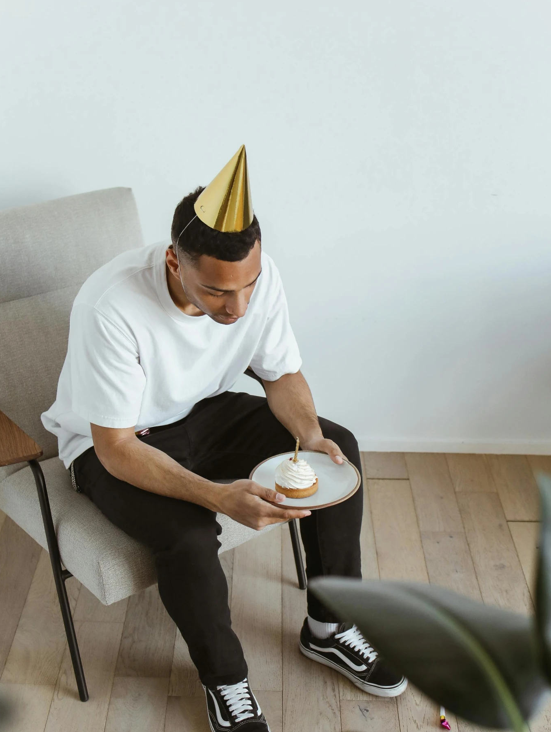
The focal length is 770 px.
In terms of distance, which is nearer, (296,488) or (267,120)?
(296,488)

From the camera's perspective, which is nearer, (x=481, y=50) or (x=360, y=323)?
(x=481, y=50)

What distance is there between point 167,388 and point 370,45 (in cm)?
107

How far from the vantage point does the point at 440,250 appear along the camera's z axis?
227 cm

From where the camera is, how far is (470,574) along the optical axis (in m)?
2.07

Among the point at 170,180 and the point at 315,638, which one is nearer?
the point at 315,638

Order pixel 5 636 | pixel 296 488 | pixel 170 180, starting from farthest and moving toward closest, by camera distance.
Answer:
pixel 170 180, pixel 5 636, pixel 296 488

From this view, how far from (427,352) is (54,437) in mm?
1188

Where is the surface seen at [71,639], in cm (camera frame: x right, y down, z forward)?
(-44, 59, 164)

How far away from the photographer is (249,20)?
79.1 inches

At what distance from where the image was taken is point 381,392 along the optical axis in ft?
8.29

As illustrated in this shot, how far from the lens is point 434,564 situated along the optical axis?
2107mm

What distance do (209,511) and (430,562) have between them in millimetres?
815

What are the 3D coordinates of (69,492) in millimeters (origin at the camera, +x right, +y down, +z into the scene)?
(-455, 279, 1690)

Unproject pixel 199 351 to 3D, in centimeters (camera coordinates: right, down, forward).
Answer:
(-17, -3, 171)

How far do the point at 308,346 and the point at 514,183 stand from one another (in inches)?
30.4

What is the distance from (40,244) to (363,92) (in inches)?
37.1

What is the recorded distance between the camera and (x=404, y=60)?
204 centimetres

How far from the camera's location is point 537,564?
389mm

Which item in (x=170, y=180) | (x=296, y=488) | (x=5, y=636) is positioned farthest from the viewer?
(x=170, y=180)

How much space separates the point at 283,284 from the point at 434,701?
1939 mm

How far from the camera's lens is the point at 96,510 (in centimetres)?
163

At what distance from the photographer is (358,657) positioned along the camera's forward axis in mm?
1730
